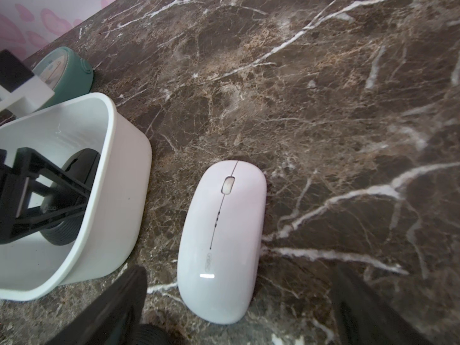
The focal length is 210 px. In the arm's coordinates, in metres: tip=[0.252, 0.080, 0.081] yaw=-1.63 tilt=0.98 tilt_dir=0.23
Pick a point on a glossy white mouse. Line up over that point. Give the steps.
Glossy white mouse: pixel (221, 241)
Going straight down, the gripper lands at: (273, 274)
Error right in the image ≈ -0.026 m
Error up in the image ≈ 0.018 m
Image right, in the arm's axes = (cos(yaw), sin(yaw)) = (cos(-1.63), sin(-1.63)) = (-0.059, -0.998)
Image up, in the arm's axes = (-sin(yaw), cos(yaw)) = (0.998, -0.059)
Move = error right × image right + error up × image up = -0.026 × (-0.059, -0.998) + 0.018 × (0.998, -0.059) = (0.019, 0.025) m
Target = tip + move = (0.252, 0.080) + (0.019, 0.025) = (0.271, 0.105) m
Distance to move = √(0.019² + 0.025²) = 0.031 m
Lined up before moving (within 0.02 m)? 0.031 ≥ 0.02, so no
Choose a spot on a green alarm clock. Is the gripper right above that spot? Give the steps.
Green alarm clock: pixel (65, 71)
Going straight down, the gripper lands at: (273, 274)
Error right in the image ≈ -0.287 m
Error up in the image ≈ 0.249 m
Image right, in the arm's axes = (cos(yaw), sin(yaw)) = (cos(-1.63), sin(-1.63)) = (-0.059, -0.998)
Image up, in the arm's axes = (-sin(yaw), cos(yaw)) = (0.998, -0.059)
Move = error right × image right + error up × image up = -0.287 × (-0.059, -0.998) + 0.249 × (0.998, -0.059) = (0.265, 0.272) m
Target = tip + move = (0.252, 0.080) + (0.265, 0.272) = (0.517, 0.352) m
Distance to move = √(0.265² + 0.272²) = 0.380 m
Lined up (within 0.02 m)? 0.380 ≥ 0.02, so no
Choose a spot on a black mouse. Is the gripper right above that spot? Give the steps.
Black mouse: pixel (80, 166)
Going straight down, the gripper lands at: (273, 274)
Error right in the image ≈ -0.196 m
Error up in the image ≈ 0.094 m
Image right, in the arm's axes = (cos(yaw), sin(yaw)) = (cos(-1.63), sin(-1.63)) = (-0.059, -0.998)
Image up, in the arm's axes = (-sin(yaw), cos(yaw)) = (0.998, -0.059)
Move = error right × image right + error up × image up = -0.196 × (-0.059, -0.998) + 0.094 × (0.998, -0.059) = (0.105, 0.190) m
Target = tip + move = (0.252, 0.080) + (0.105, 0.190) = (0.357, 0.270) m
Distance to move = √(0.105² + 0.190²) = 0.217 m
Lined up (within 0.02 m)? 0.217 ≥ 0.02, so no
